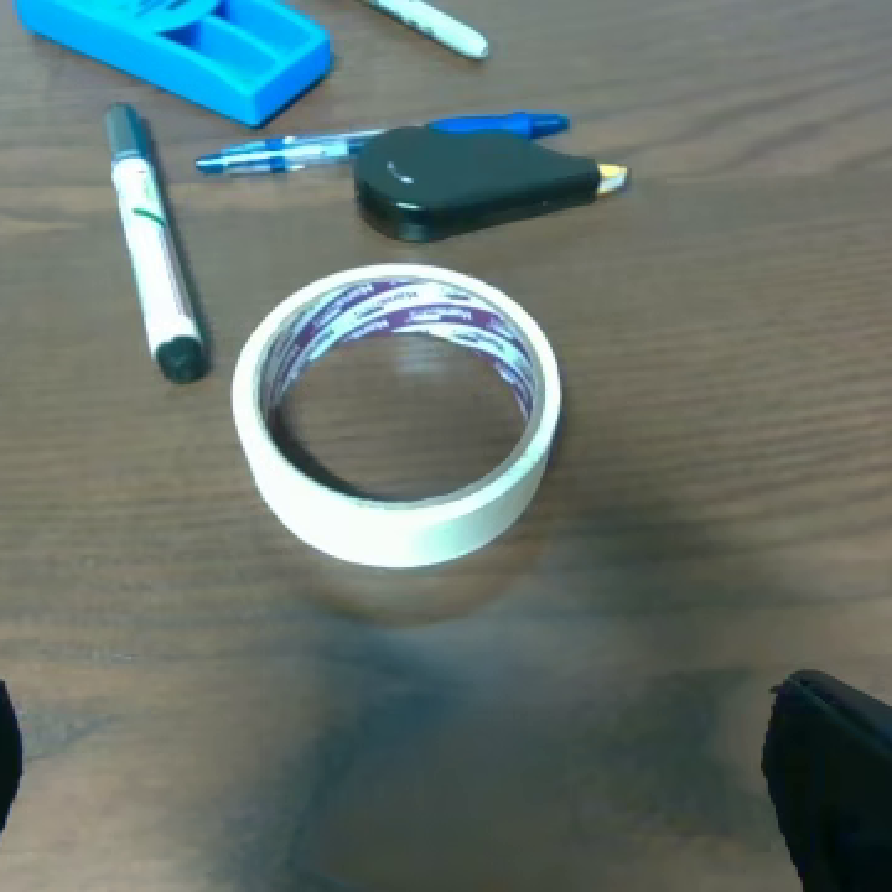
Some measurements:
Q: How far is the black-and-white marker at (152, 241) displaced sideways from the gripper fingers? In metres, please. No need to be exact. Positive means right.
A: -0.08
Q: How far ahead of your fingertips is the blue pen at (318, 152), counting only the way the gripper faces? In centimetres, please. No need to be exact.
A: 25
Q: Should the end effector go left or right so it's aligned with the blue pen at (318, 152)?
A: left
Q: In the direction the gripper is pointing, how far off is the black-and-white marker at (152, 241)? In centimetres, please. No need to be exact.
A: 20
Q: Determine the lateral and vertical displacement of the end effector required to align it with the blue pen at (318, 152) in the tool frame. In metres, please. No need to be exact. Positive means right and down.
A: [-0.03, -0.04]
